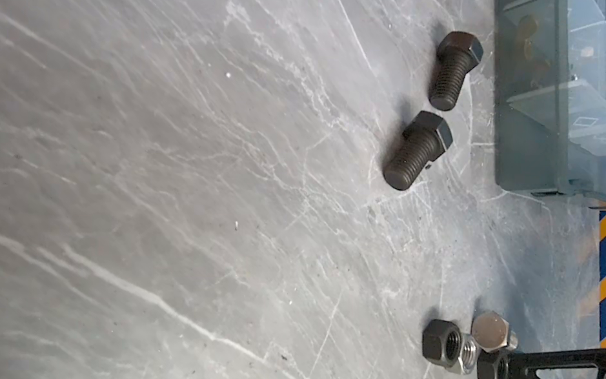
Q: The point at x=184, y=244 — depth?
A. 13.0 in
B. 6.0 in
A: B
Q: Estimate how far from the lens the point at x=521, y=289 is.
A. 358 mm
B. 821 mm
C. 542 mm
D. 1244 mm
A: A
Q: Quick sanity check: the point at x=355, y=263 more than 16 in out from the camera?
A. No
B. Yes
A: A
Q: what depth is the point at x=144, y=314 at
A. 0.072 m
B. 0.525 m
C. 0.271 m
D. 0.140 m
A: D
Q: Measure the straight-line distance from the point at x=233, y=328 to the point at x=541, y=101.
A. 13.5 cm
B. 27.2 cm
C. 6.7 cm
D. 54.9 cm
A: B
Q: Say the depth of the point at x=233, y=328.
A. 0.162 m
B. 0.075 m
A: A
